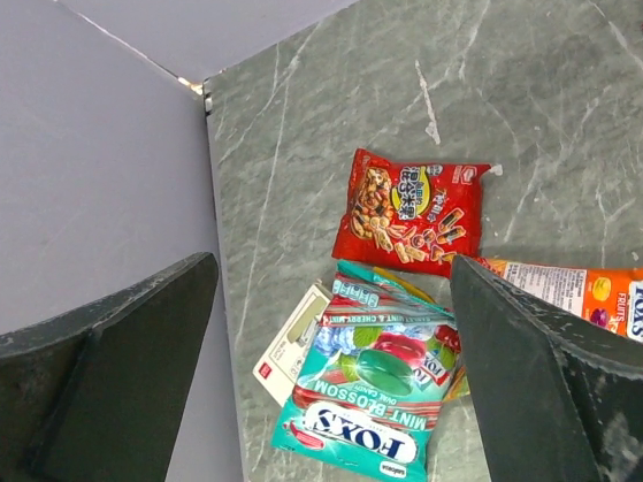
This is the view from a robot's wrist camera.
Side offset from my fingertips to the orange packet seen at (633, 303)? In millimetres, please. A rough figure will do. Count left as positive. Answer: -196
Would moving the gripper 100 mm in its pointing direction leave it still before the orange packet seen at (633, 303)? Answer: No
